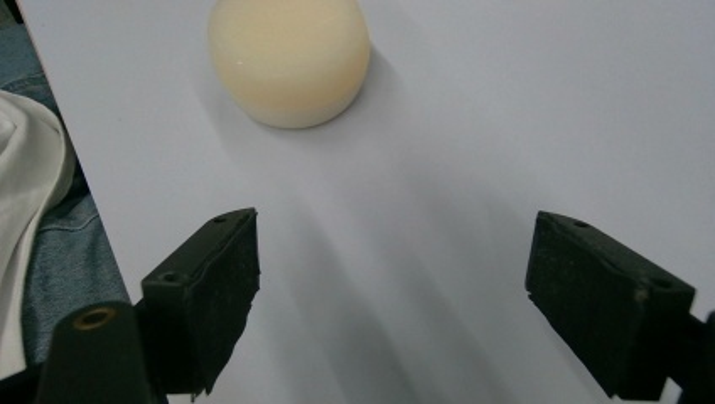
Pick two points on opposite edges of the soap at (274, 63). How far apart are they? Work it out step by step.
Physical size ≈ 6.1 cm
Opposite edges: (213, 63), (368, 63)
Size in pixels = 368 - 213 = 155 px
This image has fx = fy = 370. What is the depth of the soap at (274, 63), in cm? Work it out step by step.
Distance from the camera = focal length · physical size / size in pixels = 370 · 6.1 / 155 = 14.6 cm
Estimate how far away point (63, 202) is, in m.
0.264
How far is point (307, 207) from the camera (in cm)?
14.9
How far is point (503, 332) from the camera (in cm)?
12.8
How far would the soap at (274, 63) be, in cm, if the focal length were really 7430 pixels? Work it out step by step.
Distance from the camera = focal length · physical size / size in pixels = 7430 · 6.1 / 155 = 292.4 cm
